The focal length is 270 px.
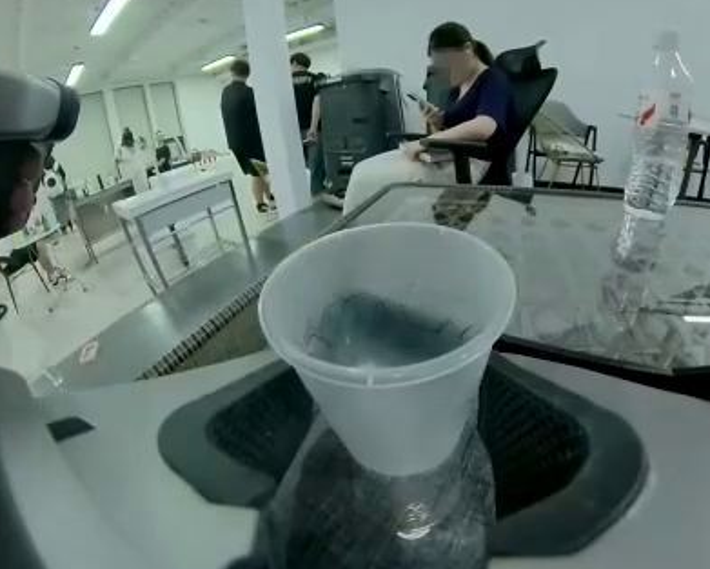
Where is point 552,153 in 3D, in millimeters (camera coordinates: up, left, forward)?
(700, -1123, 1191)

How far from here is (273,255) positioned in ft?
5.621

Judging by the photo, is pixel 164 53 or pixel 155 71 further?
pixel 155 71

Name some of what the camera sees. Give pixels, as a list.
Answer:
- upright cup (387,322)

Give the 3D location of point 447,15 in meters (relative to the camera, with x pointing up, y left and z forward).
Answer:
(2.096, -0.689, 1.430)

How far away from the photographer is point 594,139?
132.6 cm

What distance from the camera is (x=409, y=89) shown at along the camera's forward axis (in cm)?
195.4

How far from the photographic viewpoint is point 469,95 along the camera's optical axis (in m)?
0.840

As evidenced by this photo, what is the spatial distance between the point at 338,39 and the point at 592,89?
7.589 ft

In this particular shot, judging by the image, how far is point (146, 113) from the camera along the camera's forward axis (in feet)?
15.126

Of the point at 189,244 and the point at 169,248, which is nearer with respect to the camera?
the point at 169,248

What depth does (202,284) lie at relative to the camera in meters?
1.588

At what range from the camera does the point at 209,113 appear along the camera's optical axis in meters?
5.388

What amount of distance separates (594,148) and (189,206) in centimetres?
274.2

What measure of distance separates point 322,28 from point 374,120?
10.737ft

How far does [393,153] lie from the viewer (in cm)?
114.7

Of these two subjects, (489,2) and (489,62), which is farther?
(489,2)

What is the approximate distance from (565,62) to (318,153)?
7.693 feet
